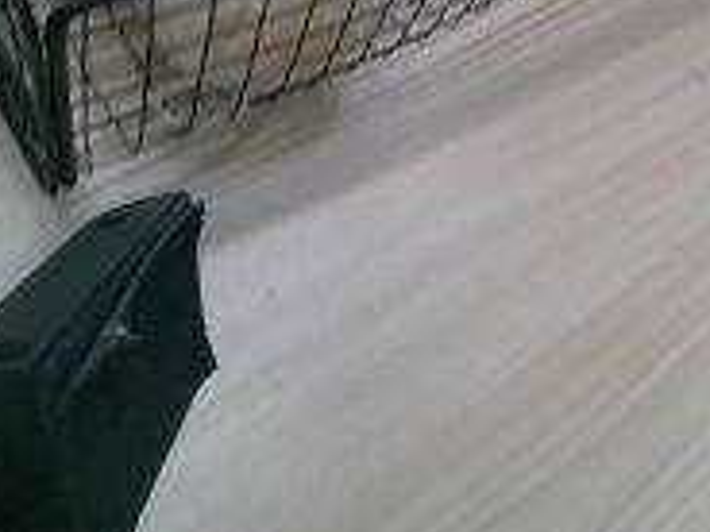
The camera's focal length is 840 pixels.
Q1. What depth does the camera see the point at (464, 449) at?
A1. 8.6 in

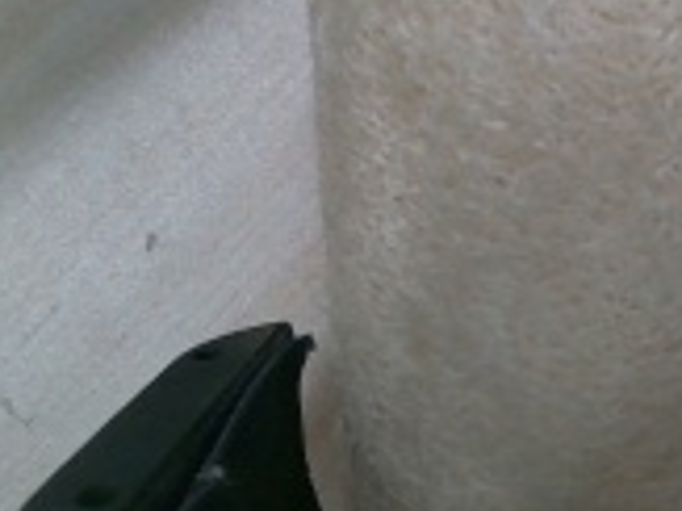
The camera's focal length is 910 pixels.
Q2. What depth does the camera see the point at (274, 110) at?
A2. 5.2 in

